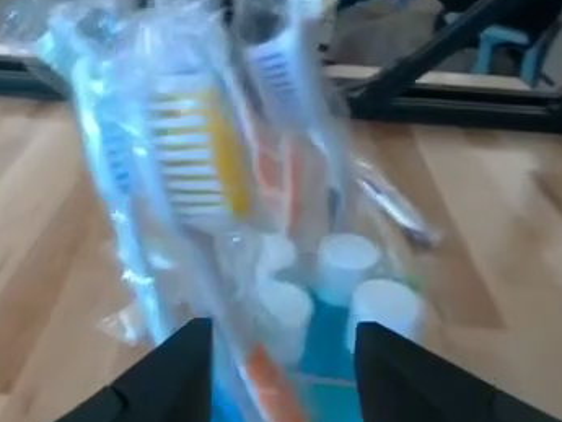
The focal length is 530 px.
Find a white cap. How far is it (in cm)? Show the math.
Position in the image: (386, 303)
Edge pixels: (351, 316), (422, 316)
Apparent size = 422 - 351 = 71 px
True size ≈ 2.3 cm
Depth = focal length · true size / apparent size = 530 · 2.3 / 71 = 17.2 cm
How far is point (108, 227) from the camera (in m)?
0.37
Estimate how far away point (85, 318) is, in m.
0.30
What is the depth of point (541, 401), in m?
0.26
